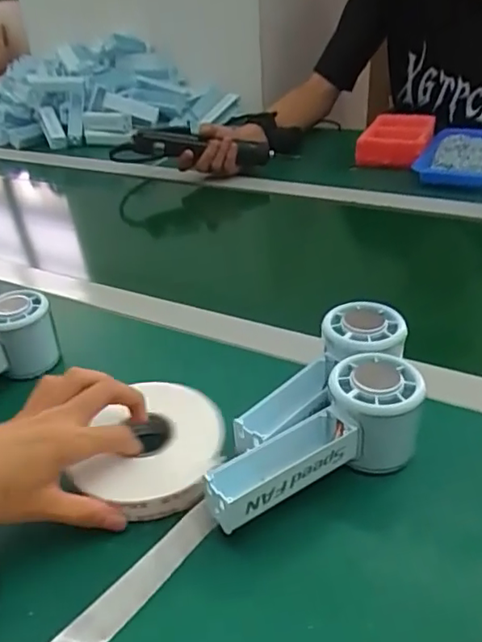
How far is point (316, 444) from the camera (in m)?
0.32
